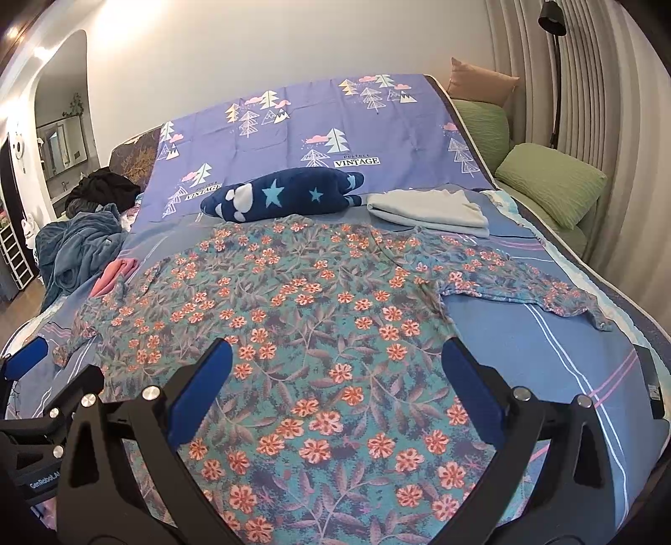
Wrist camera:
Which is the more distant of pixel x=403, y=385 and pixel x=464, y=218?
pixel x=464, y=218

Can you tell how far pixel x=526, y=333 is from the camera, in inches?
8.4 inches

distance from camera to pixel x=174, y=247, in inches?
18.2 inches

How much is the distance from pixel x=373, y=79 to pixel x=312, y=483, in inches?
57.1 inches

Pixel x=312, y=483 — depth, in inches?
4.7 inches

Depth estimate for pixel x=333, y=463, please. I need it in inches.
5.2 inches

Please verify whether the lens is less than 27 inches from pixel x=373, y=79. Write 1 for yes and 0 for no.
0

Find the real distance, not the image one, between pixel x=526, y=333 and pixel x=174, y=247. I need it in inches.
23.9 inches

